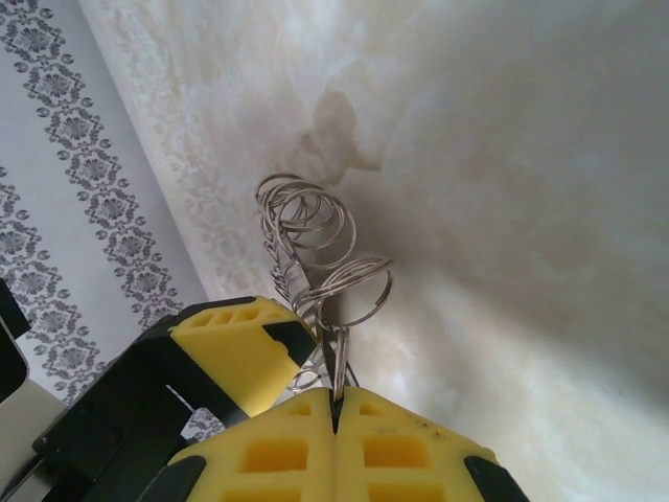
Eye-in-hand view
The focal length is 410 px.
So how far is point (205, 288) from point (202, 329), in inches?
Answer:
18.1
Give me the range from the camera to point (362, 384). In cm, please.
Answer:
19.9
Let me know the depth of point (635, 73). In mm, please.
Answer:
56
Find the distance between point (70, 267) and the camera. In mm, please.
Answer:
579
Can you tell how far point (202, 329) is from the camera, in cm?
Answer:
17.2
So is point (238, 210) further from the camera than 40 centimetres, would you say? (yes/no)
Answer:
No
